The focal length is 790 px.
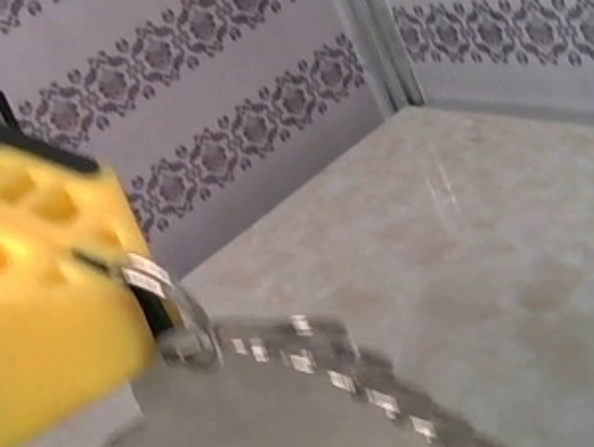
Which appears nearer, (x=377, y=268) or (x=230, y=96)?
(x=377, y=268)

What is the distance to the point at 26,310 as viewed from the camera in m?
0.123

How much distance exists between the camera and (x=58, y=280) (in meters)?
0.126

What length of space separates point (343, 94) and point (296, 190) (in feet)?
0.421

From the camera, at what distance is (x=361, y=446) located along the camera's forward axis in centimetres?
13.8

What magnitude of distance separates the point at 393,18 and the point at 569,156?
0.299 metres

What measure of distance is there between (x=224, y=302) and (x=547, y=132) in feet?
1.110

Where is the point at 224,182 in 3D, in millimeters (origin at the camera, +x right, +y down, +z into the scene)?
(-84, -46, 887)

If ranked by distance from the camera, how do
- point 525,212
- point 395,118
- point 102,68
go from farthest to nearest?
point 395,118 → point 102,68 → point 525,212

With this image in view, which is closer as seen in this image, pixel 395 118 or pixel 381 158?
pixel 381 158

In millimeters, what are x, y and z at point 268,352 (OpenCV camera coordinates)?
(-5, 21, 130)

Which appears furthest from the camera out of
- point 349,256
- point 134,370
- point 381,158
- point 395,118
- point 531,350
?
point 395,118

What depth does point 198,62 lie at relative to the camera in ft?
2.754

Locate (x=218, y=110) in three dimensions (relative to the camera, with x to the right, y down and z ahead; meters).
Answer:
(-0.088, -0.125, 0.865)

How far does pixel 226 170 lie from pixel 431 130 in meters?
0.225

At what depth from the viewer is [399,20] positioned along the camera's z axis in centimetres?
91.9

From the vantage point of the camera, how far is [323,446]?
13.8 centimetres

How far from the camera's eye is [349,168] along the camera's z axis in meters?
0.871

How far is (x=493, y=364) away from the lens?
0.549 m

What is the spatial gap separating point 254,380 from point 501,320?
47.3cm

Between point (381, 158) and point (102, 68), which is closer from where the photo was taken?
point (102, 68)

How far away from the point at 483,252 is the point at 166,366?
1.791 feet

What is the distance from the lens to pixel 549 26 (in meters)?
0.765
